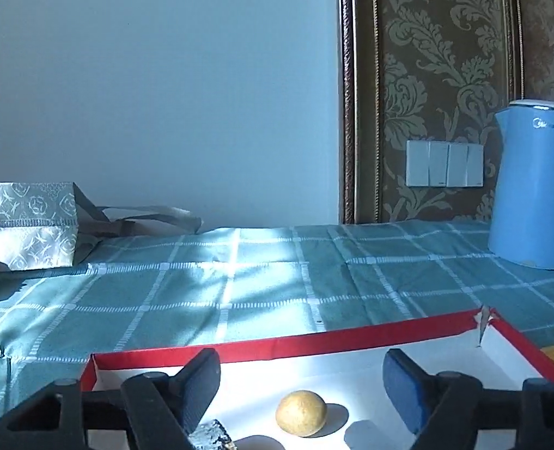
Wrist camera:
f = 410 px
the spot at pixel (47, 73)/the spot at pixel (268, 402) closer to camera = The spot at pixel (268, 402).
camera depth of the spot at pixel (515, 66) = 71.3 centimeters.
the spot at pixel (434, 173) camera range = 75.6 centimeters.
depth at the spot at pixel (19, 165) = 77.4 centimeters.
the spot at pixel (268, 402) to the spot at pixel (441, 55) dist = 72.0 centimeters.
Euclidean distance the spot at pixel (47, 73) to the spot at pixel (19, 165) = 21.0 centimeters.
